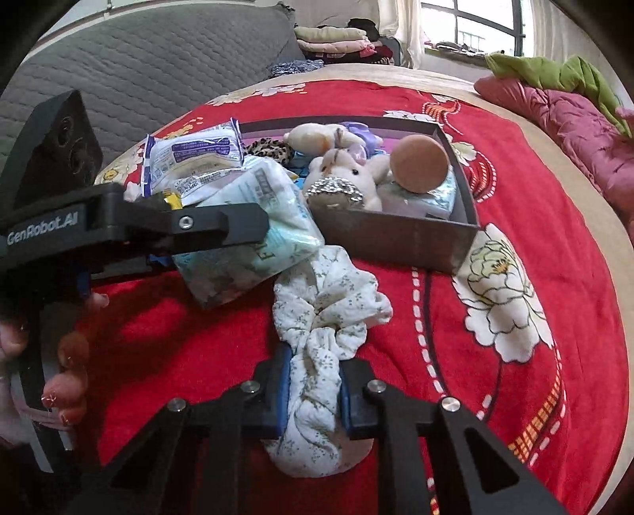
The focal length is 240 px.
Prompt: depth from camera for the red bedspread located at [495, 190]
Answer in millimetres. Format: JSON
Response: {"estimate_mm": 192}

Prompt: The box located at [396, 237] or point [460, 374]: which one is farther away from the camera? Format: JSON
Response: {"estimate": "box located at [396, 237]"}

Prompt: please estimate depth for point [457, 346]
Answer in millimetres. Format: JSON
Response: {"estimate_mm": 109}

